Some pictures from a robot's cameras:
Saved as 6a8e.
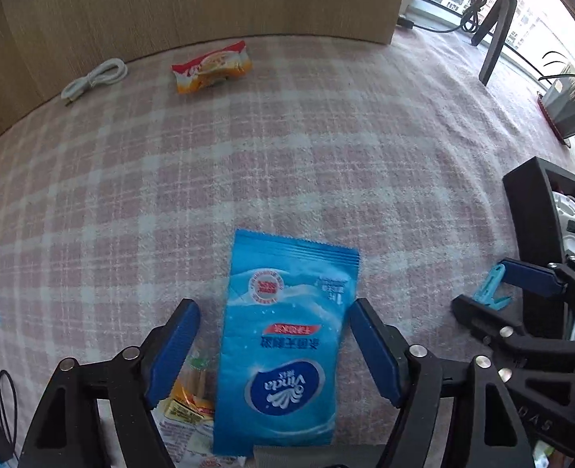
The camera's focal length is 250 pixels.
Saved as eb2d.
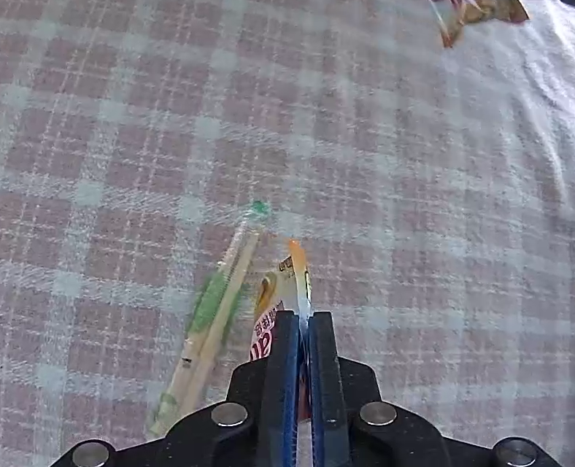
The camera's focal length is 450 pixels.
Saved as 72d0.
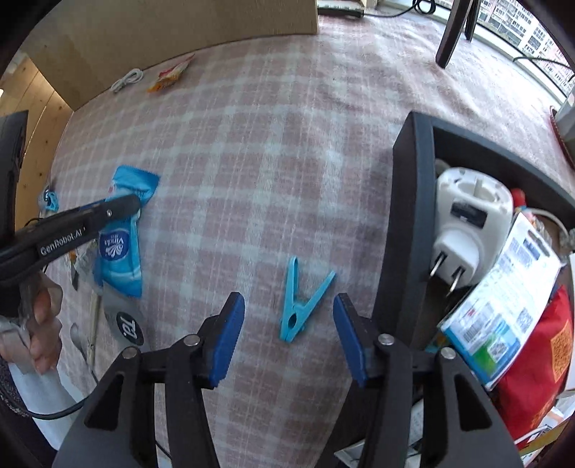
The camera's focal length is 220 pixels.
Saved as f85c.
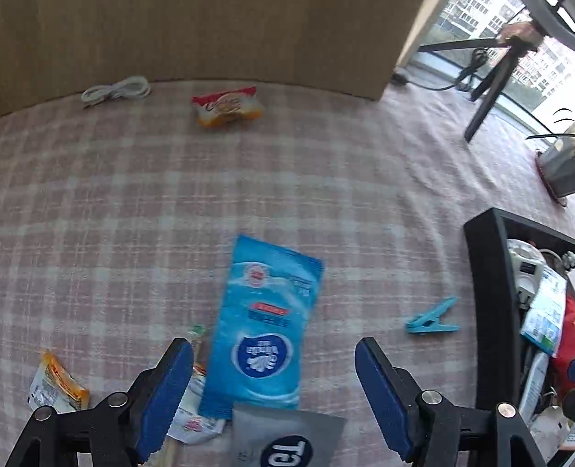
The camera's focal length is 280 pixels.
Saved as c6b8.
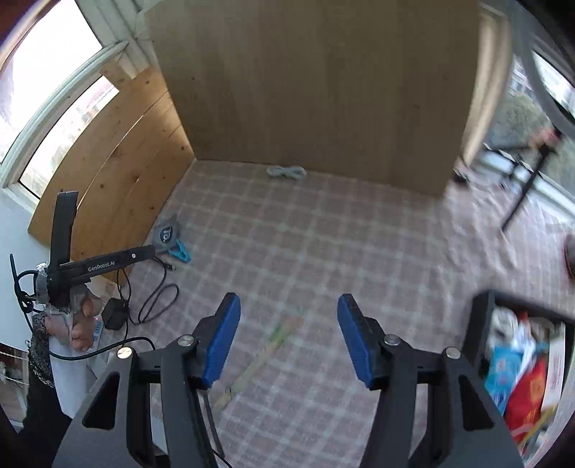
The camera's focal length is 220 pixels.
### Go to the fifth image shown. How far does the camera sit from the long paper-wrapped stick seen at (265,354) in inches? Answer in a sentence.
The z-distance from the camera to the long paper-wrapped stick seen at (265,354) is 11.3 inches.

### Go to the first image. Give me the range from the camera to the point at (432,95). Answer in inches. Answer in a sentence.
Looking through the camera, the point at (432,95) is about 6.6 inches away.

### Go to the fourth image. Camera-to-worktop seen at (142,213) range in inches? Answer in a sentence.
The distance from the camera to the worktop seen at (142,213) is 7.3 inches.

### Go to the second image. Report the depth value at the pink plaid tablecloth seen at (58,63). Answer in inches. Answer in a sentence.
The camera is separated from the pink plaid tablecloth seen at (58,63) by 7.9 inches.

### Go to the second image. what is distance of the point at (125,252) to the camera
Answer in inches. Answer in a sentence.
The point at (125,252) is at a depth of 7.5 inches.

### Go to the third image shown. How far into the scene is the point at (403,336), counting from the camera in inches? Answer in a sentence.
Relative to the camera, the point at (403,336) sits at a depth of 3.8 inches.

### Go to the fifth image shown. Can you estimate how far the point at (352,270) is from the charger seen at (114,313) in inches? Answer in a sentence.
Going straight from the charger seen at (114,313) to the point at (352,270) covers 18.4 inches.

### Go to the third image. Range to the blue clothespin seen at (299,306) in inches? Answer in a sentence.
The range from the camera to the blue clothespin seen at (299,306) is 5.9 inches.

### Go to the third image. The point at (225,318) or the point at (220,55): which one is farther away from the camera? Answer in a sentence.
Comparing the point at (225,318) with the point at (220,55), the object at greater depth is the point at (220,55).

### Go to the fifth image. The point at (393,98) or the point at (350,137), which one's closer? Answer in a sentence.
Of the point at (350,137) and the point at (393,98), the shallower in depth is the point at (393,98).

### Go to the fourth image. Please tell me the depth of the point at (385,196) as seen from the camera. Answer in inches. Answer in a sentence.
The estimated depth of the point at (385,196) from the camera is 9.2 inches.

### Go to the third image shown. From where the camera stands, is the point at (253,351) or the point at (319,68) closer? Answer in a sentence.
Looking at the point at (253,351) and the point at (319,68), the camera sits closer to the point at (253,351).

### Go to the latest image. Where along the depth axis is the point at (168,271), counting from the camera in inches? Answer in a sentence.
The point at (168,271) lies at roughly 15.2 inches from the camera.

